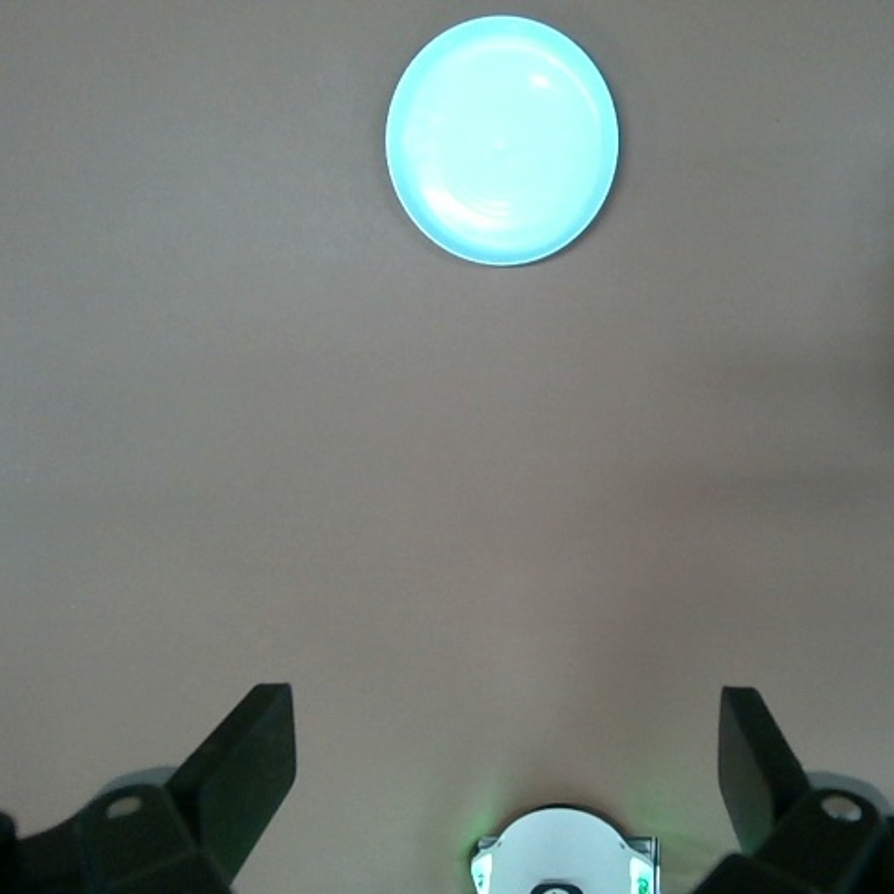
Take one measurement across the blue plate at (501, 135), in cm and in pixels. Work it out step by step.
True size ≈ 18.4 cm
Edges: (386, 141), (617, 141)
Apparent size = 617 - 386 = 231 px
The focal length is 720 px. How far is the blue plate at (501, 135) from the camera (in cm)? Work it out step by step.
Depth = focal length × true size / apparent size = 720 × 18.4 / 231 = 57.4 cm
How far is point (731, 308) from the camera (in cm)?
60.7
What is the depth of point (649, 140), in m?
0.578
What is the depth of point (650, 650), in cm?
68.8
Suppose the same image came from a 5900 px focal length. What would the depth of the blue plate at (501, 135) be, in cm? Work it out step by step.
Depth = focal length × true size / apparent size = 5900 × 18.4 / 231 = 470.0 cm
